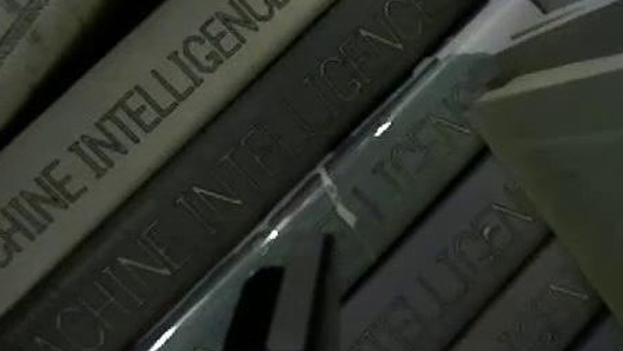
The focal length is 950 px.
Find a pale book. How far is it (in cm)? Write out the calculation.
Position in the image: (200, 47)
Edges: (119, 44), (198, 129)
Apparent size = √((198 - 119)² + (129 - 44)²) = 116 px
Real size ≈ 4.1 cm
Distance from the camera = focal length × real size / apparent size = 950 × 4.1 / 116 = 33.6 cm
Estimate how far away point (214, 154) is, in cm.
34.4
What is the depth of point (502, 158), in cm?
36.9
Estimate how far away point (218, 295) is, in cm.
34.1
